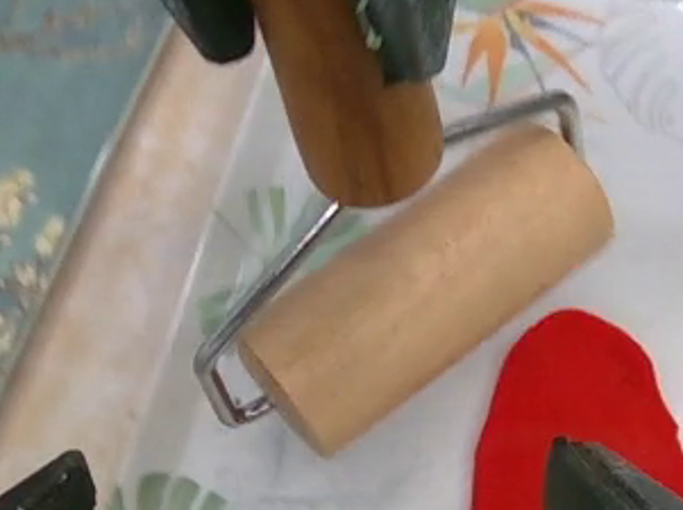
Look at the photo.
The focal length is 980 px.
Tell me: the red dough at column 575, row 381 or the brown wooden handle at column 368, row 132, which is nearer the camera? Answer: The brown wooden handle.
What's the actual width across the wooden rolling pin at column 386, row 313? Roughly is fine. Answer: 4 cm.
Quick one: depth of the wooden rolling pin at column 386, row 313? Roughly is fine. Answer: 23 cm.
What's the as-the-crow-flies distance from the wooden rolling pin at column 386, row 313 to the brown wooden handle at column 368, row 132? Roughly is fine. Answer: 6 cm.
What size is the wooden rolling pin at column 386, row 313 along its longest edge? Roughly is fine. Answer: 9 cm.
